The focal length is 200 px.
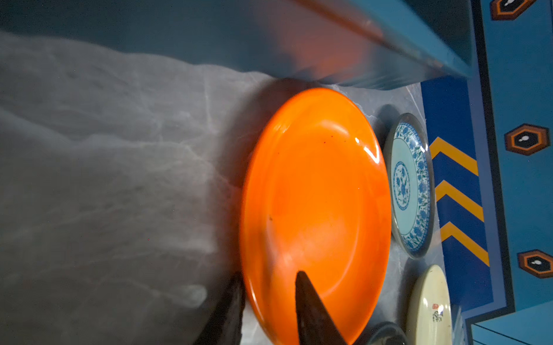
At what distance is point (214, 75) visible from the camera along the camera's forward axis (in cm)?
9.6

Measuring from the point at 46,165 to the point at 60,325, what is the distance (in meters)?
0.05

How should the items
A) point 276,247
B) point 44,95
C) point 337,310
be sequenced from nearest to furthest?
point 44,95 < point 276,247 < point 337,310

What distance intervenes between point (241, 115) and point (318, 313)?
88mm

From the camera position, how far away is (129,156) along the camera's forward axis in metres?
0.07

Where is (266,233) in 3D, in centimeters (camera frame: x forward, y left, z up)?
(10.1, 0.5, -2.9)

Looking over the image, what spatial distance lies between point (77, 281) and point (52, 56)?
68 mm

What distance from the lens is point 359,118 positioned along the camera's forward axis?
0.489 feet

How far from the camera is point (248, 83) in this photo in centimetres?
10.9

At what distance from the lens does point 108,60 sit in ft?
0.23

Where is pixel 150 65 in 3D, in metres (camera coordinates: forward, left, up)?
(0.078, 0.051, 0.040)

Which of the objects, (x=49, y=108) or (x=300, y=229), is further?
(x=300, y=229)

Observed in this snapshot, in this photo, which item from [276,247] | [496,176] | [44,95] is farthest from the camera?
[496,176]

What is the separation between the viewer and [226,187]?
0.319 feet

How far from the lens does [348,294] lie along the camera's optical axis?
13.9 cm

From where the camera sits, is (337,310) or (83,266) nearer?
(83,266)

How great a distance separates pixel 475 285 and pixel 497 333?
0.295ft

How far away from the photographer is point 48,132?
0.193 feet

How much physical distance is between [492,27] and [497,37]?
0.71 inches

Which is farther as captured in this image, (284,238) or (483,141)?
(483,141)

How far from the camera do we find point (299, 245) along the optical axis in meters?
0.12

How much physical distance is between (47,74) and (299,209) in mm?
117

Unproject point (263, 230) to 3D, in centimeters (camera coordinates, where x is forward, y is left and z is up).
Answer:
(9.6, 0.6, -2.7)
